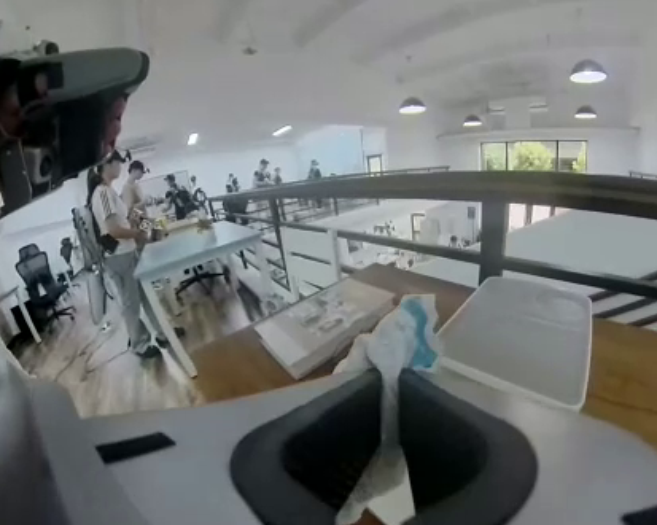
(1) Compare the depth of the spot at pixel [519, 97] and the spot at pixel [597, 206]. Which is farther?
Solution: The spot at pixel [519, 97] is farther.
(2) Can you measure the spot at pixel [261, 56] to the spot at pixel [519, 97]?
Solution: About 6.21m.
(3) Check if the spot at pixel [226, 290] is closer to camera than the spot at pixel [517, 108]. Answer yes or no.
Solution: yes
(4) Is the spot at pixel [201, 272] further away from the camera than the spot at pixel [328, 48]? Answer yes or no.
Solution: no
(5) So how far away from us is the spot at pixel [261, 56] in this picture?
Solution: 4.19m from the camera.
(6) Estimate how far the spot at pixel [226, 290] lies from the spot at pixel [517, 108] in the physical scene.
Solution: About 7.40m apart.
